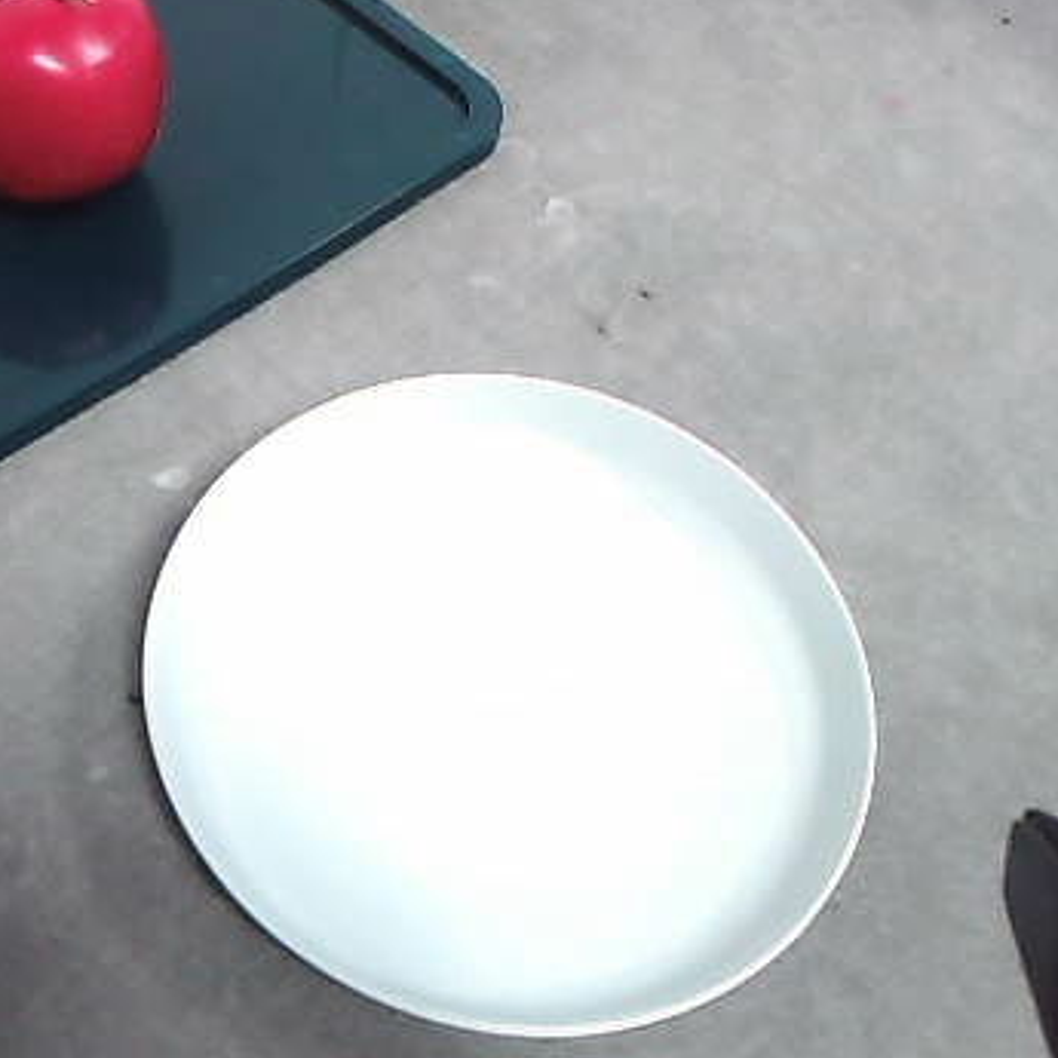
Along the camera's viewing axis, the plate @ (x=507, y=682) is 36.4 cm out.
Width-wise, the plate @ (x=507, y=682) comes in at 18.4 cm.
distance from the tomato @ (x=23, y=69) to the plate @ (x=507, y=682) is roughly 21.8 cm
